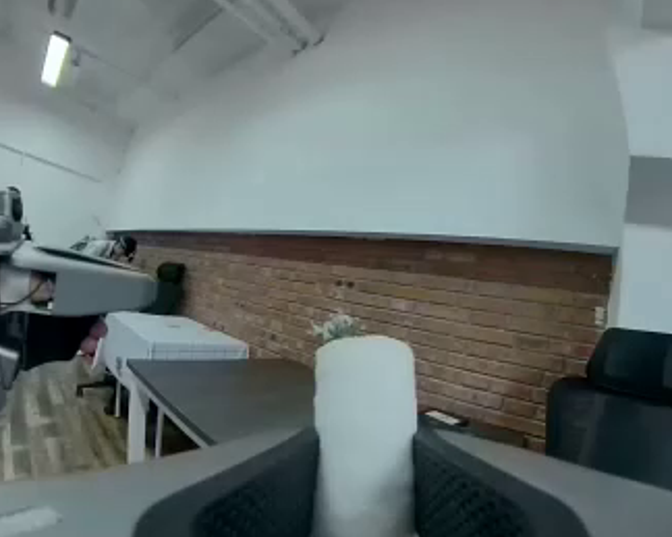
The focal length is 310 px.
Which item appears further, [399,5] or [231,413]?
[399,5]

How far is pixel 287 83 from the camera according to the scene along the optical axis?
6.319 feet

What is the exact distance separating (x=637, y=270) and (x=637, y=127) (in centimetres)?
39.4

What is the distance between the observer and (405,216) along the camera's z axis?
118.4cm

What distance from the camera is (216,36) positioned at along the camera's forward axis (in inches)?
94.30

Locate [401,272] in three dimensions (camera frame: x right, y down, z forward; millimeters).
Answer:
(274, 17, 1291)

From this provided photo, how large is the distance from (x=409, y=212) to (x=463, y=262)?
0.285 meters

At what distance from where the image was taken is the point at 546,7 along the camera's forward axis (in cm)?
96.1

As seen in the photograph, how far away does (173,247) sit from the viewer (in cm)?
267.3

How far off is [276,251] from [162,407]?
1.138 metres

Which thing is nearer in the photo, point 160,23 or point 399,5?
point 399,5

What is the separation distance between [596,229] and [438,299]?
2.009ft

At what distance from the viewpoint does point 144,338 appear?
1.376 metres

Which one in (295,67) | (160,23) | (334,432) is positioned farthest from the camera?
(160,23)

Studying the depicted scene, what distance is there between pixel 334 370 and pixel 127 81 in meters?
4.573

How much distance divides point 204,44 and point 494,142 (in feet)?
9.425

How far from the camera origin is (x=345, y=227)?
1353 millimetres

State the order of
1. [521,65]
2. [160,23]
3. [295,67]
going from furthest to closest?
[160,23] > [295,67] > [521,65]

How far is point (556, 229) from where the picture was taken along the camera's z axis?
0.840 metres

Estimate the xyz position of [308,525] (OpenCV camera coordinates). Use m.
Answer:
(-0.012, 0.094, 0.095)

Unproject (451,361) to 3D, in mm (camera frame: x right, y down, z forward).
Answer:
(426, 350, 1086)

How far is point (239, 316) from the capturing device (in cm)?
187.9

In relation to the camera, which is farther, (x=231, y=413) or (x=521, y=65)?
(x=521, y=65)
